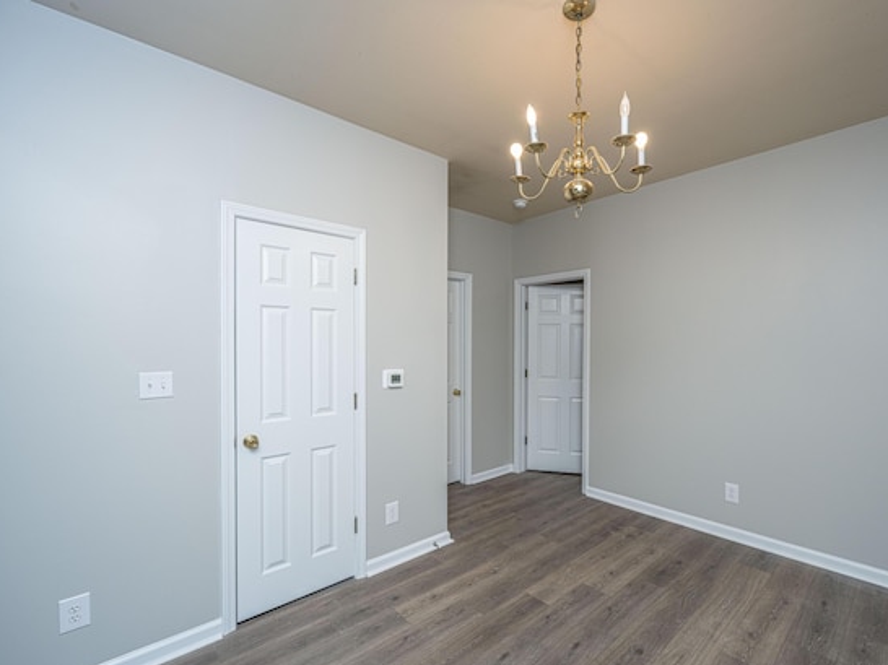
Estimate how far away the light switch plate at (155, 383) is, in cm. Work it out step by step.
Edge pixels: (138, 385), (173, 385)
Actual span: about 15.8 cm
Span in pixels = 173 - 138 = 35 px
Focal length: about 410 px
Depth = focal length * actual span / span in pixels = 410 * 15.8 / 35 = 185.1 cm
